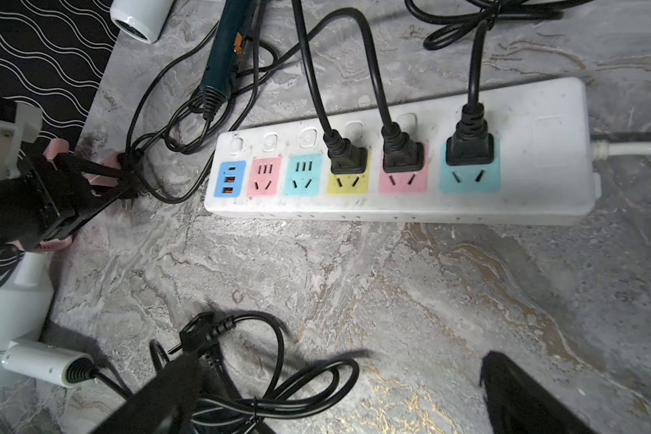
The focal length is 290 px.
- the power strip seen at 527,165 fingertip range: 14.6 centimeters
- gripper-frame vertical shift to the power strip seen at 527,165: up 3.0 centimeters
